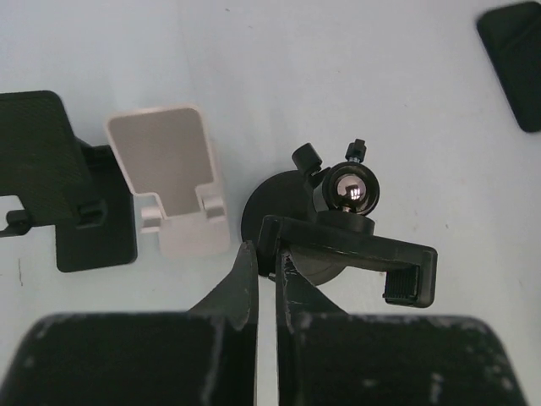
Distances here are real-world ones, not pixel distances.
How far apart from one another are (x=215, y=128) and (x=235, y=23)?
0.12m

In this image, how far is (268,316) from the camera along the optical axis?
10.2cm

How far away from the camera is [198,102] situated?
0.34 m

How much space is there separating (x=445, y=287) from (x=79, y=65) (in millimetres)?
435

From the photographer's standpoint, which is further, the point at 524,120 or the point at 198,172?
the point at 524,120

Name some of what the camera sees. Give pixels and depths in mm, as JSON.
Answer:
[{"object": "dark stand", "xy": [51, 183], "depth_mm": 230}, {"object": "beige stand", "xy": [169, 177], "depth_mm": 244}]

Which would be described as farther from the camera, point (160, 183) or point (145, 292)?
point (145, 292)

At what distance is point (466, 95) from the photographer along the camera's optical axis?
1.183ft

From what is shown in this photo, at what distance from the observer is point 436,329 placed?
0.109ft

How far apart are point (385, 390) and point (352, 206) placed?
4.74 inches

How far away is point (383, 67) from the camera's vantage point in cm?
36.1

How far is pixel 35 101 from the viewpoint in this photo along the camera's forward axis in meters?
0.20

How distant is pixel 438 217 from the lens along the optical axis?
333mm

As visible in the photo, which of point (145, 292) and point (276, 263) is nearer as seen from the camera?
point (276, 263)

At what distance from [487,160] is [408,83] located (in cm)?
11.7

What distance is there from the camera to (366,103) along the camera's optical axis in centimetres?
35.2

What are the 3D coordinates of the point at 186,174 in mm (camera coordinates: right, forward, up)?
(-65, 245, 23)

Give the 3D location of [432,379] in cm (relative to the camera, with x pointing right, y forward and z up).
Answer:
(1.5, 3.0, -1.6)
